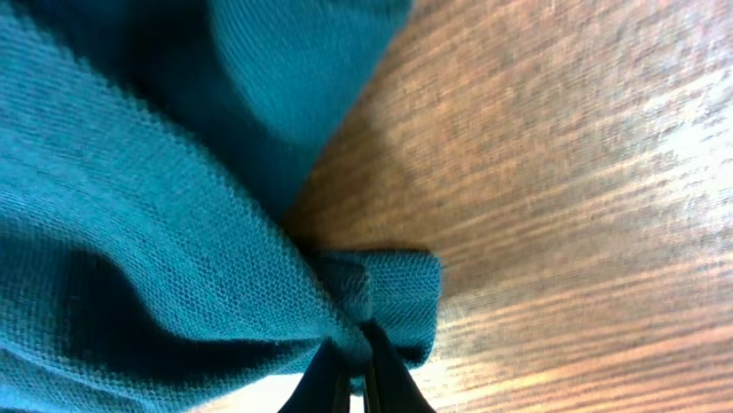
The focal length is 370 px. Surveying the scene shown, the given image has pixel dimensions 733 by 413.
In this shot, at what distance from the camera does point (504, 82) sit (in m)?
0.07

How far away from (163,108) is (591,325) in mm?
106

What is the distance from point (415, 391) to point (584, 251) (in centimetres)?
4.8

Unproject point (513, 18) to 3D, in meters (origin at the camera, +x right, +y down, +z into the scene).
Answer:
(0.025, -0.031, 0.062)

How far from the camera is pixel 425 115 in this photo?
2.81 inches

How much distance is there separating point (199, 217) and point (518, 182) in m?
0.06

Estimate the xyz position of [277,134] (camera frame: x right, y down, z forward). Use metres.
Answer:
(-0.017, -0.014, 0.073)

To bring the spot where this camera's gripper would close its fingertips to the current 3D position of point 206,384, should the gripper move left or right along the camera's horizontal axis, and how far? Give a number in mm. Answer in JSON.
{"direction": "left", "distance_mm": 38}

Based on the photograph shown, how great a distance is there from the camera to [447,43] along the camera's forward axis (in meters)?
0.07

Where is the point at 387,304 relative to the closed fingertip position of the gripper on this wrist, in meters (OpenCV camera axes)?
(0.006, -0.011, -0.006)

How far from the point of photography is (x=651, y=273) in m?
0.08

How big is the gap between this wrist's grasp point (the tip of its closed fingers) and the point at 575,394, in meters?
0.06

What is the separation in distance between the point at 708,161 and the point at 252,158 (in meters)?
0.09

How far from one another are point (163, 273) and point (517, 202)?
0.08m

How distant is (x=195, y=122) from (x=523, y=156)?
65 mm

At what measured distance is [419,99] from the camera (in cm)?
7.0

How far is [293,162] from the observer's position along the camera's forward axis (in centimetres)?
7.7

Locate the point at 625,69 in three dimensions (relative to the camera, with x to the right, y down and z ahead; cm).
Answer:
(4.5, -2.3, 6.2)

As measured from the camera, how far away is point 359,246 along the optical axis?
3.44 inches

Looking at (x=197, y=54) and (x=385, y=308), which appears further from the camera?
(x=385, y=308)

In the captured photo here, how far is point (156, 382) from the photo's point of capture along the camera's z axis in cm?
8.7

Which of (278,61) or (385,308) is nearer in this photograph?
(278,61)

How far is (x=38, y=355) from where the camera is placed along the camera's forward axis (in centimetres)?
7.9
